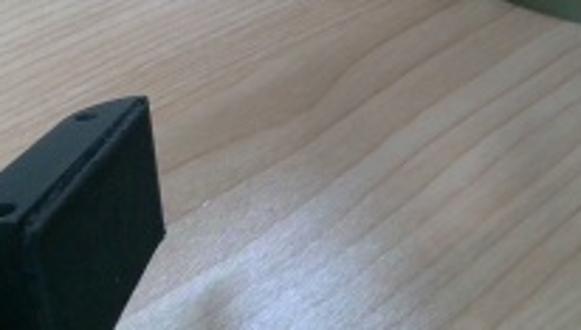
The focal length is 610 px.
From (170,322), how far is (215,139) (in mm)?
43

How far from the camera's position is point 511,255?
0.421 ft

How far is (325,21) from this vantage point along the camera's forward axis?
164 mm

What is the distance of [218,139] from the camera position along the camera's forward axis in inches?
5.80

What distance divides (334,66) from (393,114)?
2.1cm

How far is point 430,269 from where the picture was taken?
0.128 m

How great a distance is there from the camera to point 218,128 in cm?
14.9

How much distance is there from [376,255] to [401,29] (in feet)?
0.212

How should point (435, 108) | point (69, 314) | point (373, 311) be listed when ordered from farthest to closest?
1. point (435, 108)
2. point (373, 311)
3. point (69, 314)

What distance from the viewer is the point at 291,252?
0.132 meters

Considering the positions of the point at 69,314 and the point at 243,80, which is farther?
the point at 243,80

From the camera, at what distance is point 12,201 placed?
2.91 inches

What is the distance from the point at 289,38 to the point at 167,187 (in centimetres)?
5.1

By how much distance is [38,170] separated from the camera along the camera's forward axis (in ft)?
0.266

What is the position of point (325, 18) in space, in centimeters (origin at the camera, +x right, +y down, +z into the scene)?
(1.0, -4.0, 16.5)

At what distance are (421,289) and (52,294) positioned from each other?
0.076m

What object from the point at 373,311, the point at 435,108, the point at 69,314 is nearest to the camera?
the point at 69,314

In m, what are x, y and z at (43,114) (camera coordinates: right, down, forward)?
(-0.059, -0.012, 0.154)

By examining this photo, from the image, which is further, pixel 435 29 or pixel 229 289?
pixel 435 29

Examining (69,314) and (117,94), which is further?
(117,94)

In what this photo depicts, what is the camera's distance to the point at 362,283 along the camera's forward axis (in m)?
0.127

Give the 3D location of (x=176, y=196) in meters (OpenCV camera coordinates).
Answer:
(-0.025, 0.007, 0.141)

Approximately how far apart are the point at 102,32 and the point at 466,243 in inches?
4.25
